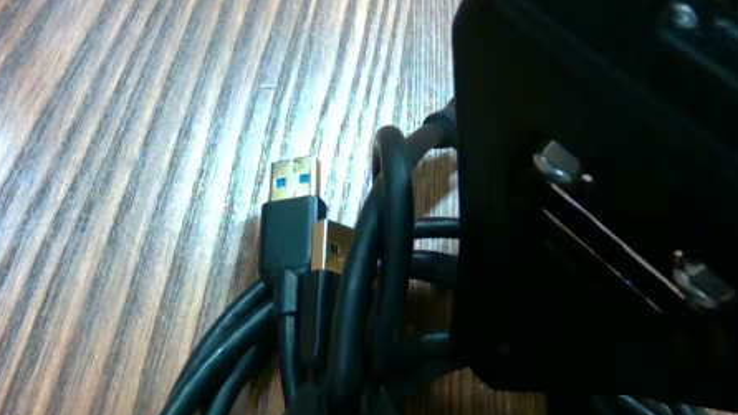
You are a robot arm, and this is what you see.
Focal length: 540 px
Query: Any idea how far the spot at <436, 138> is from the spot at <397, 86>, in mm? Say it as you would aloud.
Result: Twenty-eight millimetres
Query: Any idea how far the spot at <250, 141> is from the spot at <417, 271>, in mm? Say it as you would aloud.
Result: Sixty-one millimetres
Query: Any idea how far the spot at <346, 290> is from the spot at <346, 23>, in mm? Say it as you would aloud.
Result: One hundred fifteen millimetres
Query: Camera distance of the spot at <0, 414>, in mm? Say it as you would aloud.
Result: One hundred six millimetres
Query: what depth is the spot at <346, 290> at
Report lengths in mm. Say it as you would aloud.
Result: One hundred two millimetres
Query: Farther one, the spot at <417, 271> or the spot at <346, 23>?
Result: The spot at <346, 23>
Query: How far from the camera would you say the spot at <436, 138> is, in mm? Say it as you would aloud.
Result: One hundred sixty-four millimetres
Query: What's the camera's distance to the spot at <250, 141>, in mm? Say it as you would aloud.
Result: One hundred fifty-three millimetres
